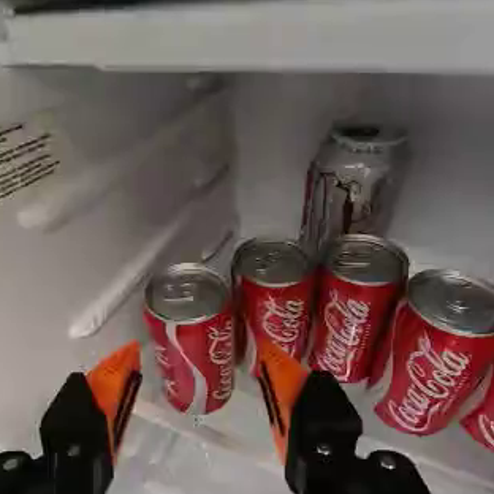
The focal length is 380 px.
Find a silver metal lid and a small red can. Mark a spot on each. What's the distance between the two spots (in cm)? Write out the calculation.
Silver metal lid: pixel (463, 306), depth ≈ 20.6 cm
Small red can: pixel (442, 342), depth ≈ 20.0 cm
Offset across the image ≈ 2.5 cm
Depth offset = 20.6 − 20.0 = 0.6 cm
Total distance = √(offset across the image² + depth offset²) = √(2.5² + 0.6²) = 2.6 cm
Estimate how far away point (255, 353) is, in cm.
27.6
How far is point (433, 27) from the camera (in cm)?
9.2
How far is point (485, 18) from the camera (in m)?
0.087
